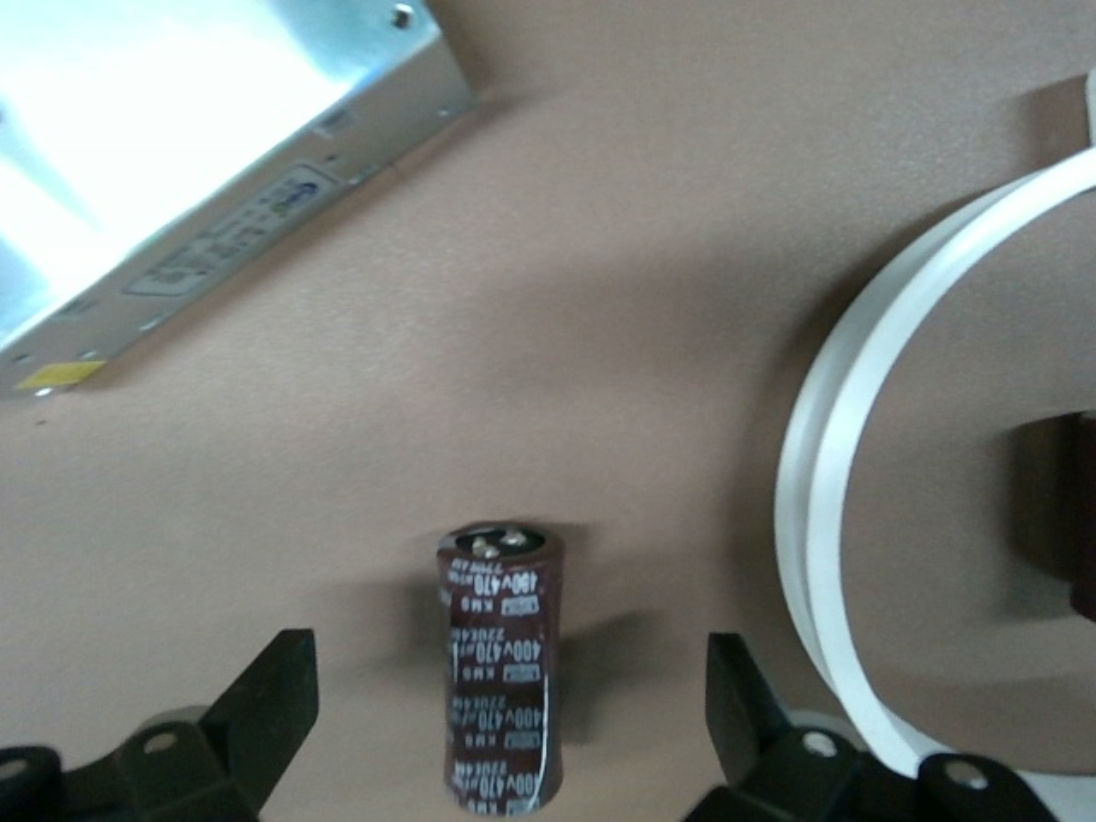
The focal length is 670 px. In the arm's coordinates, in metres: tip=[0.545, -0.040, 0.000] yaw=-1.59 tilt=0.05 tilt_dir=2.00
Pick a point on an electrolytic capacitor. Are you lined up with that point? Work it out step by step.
Electrolytic capacitor: at (499, 668)
Spot straight below the gripper: (511, 669)
Offset right in the image ≈ -0.001 m
Offset up in the image ≈ 0.009 m
Image right, in the arm's axes = (cos(yaw), sin(yaw)) = (cos(-1.59), sin(-1.59)) = (-0.019, -1.000)
Image up, in the arm's axes = (-sin(yaw), cos(yaw)) = (1.000, -0.019)
Move = offset right × image right + offset up × image up = -0.001 × (-0.019, -1.000) + 0.009 × (1.000, -0.019) = (0.009, 0.001) m
Goal = tip + move = (0.545, -0.040) + (0.009, 0.001) = (0.554, -0.039) m
Distance to move = √(0.009² + 0.001²) = 0.009 m
Lined up (within 0.02 m)? 0.009 < 0.02, so yes
